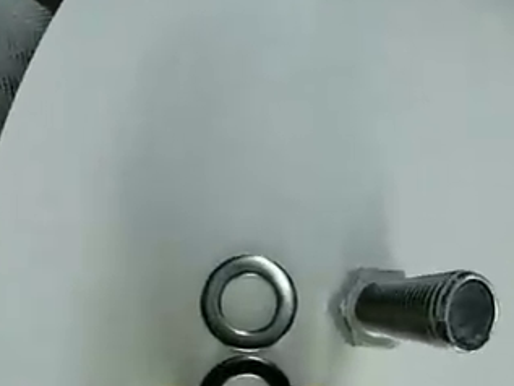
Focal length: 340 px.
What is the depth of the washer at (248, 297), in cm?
13.7
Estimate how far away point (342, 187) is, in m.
0.142
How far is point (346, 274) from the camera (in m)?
0.136
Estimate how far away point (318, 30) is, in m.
0.155
